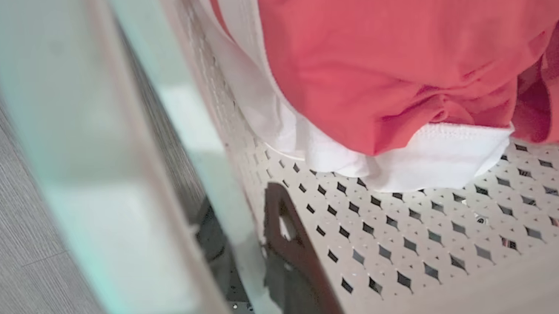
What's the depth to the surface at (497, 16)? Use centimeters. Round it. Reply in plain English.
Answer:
The depth of the surface at (497, 16) is 13 cm.
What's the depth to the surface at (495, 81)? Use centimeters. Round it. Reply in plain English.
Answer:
The depth of the surface at (495, 81) is 16 cm.
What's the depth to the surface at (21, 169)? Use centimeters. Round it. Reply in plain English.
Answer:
The depth of the surface at (21, 169) is 39 cm.
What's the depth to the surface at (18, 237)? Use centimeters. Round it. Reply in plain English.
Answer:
The depth of the surface at (18, 237) is 42 cm.
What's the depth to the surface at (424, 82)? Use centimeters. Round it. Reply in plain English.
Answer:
The depth of the surface at (424, 82) is 14 cm.
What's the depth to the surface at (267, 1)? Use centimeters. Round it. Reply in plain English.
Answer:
The depth of the surface at (267, 1) is 11 cm.
